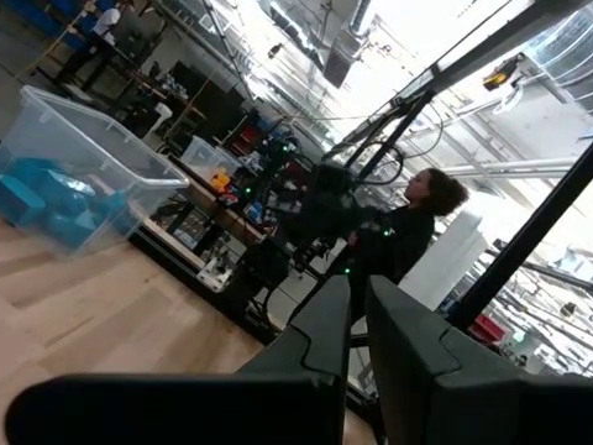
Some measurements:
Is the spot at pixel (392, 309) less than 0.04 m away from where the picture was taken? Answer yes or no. No
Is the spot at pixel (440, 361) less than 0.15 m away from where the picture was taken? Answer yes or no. Yes
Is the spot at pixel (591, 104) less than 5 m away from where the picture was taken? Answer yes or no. Yes
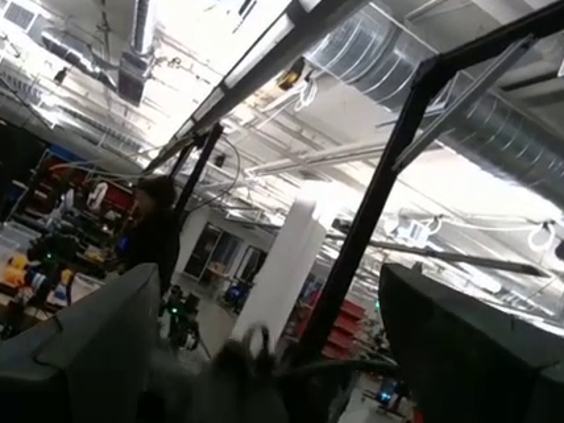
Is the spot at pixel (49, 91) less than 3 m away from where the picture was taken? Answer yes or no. No
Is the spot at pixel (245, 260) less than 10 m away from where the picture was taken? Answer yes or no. Yes
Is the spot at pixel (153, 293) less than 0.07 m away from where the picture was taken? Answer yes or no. No
